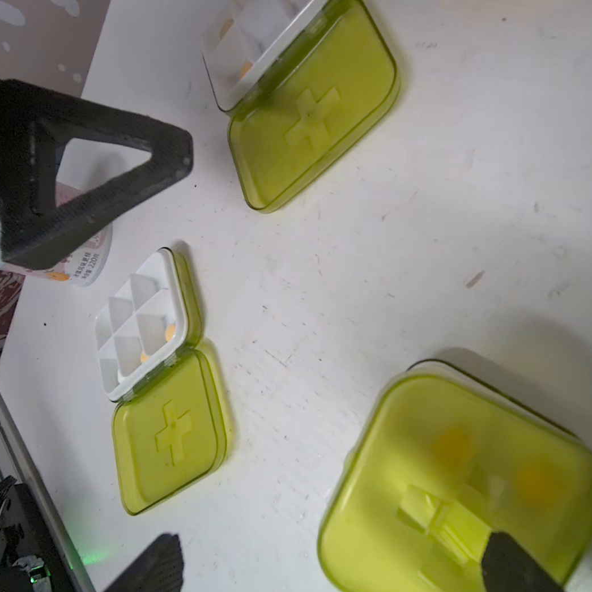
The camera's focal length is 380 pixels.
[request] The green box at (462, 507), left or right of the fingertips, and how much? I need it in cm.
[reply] It's 4.2 centimetres right.
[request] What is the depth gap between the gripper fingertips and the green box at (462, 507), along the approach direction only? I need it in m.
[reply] About 0.026 metres along the axis.
